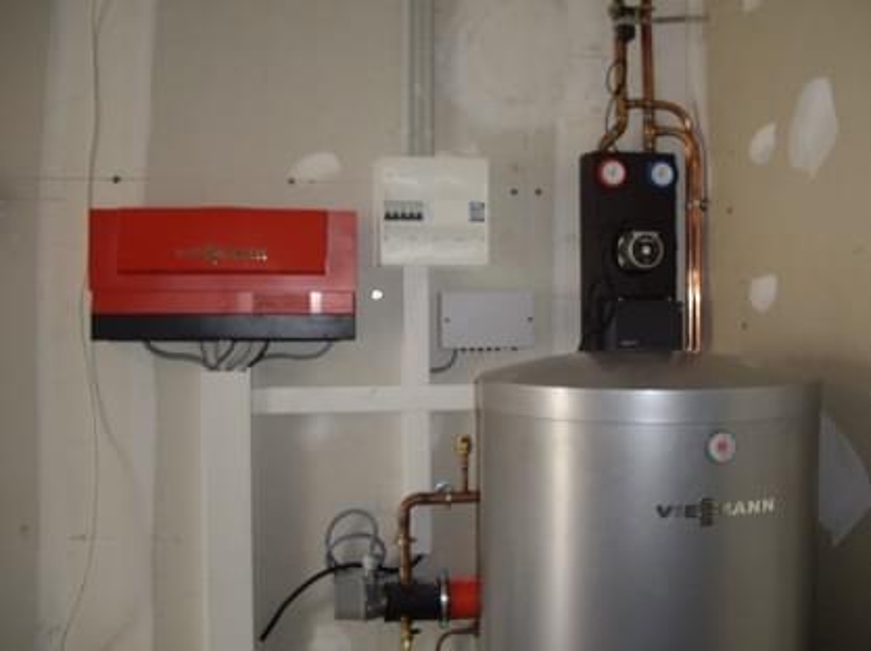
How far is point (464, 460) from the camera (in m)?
2.196
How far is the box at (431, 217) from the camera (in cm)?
221.2
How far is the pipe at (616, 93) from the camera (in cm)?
221.4
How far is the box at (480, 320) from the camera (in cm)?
226.1
